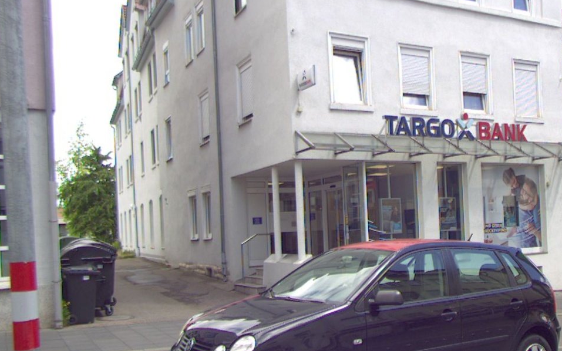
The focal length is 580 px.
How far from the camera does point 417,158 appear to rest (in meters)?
14.8

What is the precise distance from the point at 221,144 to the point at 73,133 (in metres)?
61.2

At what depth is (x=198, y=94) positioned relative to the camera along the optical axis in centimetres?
1971

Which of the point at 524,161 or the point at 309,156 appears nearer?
the point at 309,156

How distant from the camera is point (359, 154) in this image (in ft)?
46.1

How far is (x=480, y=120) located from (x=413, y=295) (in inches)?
419

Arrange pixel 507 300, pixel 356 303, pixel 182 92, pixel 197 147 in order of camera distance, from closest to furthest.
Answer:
1. pixel 356 303
2. pixel 507 300
3. pixel 197 147
4. pixel 182 92

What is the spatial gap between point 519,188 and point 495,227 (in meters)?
1.50

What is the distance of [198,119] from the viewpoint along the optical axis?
64.8 feet

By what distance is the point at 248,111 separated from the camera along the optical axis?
16.2 metres

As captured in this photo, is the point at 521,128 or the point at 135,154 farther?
the point at 135,154

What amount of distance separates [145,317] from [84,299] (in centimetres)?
128

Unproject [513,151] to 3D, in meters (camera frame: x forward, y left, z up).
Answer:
(15.14, -6.25, 0.64)

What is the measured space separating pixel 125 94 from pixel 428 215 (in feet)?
85.0

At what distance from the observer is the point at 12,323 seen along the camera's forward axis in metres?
10.6

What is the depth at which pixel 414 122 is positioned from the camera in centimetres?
1398

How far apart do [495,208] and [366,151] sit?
15.4 feet

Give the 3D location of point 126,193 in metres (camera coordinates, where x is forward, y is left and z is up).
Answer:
(37.92, 9.74, -1.21)

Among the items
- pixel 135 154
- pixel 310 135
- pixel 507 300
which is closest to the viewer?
pixel 507 300

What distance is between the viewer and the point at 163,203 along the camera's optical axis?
23.9 metres

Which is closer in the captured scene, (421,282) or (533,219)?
(421,282)

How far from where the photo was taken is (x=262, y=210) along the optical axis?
57.2 ft

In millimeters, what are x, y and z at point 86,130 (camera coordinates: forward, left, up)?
(72510, 23181, 5055)
